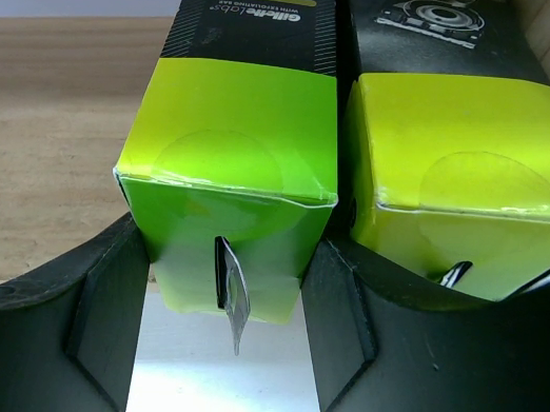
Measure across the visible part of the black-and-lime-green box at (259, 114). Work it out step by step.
Actual span ≈ 5.1 cm
Edge pixels: (138, 114), (336, 114)
Span in pixels = 336 − 138 = 198 px
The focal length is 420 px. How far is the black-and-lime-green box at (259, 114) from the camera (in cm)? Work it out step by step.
Depth = focal length × actual span / span in pixels = 420 × 5.1 / 198 = 10.8 cm
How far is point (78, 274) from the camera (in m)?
0.085
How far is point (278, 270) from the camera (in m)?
0.121
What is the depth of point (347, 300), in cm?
8.1
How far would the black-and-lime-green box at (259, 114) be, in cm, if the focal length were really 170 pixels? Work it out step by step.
Depth = focal length × actual span / span in pixels = 170 × 5.1 / 198 = 4.4 cm
